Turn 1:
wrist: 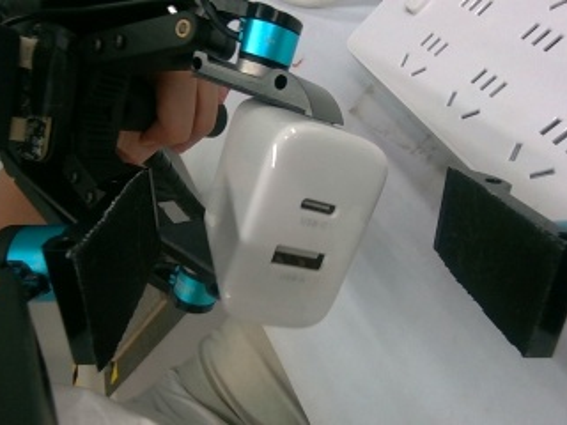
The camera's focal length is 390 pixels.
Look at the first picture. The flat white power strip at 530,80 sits 6.3 inches from the camera.
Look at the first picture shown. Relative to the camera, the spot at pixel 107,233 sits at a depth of 3.2 inches.
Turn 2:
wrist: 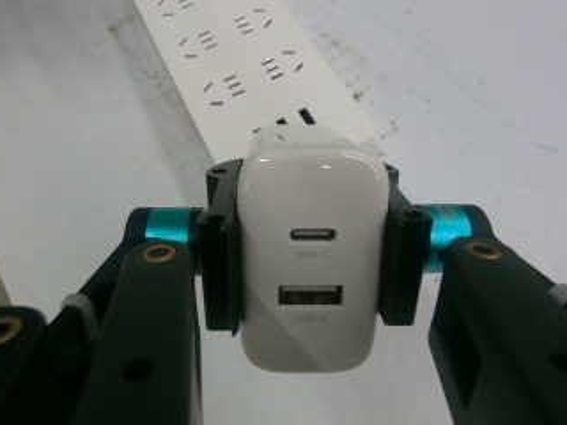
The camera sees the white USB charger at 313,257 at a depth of 3.5 inches.
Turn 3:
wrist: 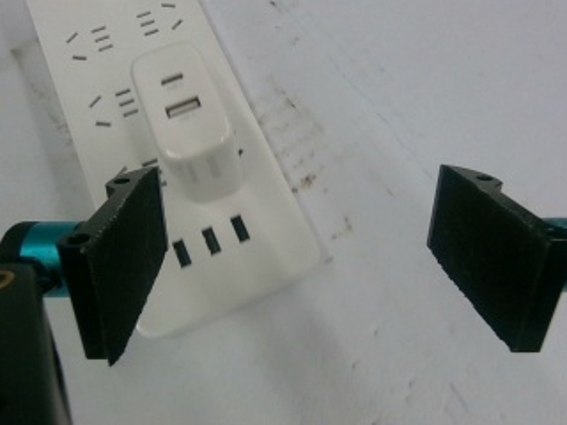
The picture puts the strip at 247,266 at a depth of 6.6 inches.
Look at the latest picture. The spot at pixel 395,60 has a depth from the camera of 9.5 inches.
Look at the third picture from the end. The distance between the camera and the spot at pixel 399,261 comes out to 8.0 inches.
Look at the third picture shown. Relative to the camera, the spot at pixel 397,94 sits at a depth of 9.2 inches.
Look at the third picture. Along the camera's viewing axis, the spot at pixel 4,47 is 8.9 inches out.
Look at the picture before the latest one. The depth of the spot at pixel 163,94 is 10.3 inches.
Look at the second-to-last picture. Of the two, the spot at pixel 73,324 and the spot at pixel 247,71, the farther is the spot at pixel 247,71.
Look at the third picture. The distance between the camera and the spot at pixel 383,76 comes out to 9.3 inches.
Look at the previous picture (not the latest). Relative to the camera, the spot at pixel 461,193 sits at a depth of 8.9 inches.
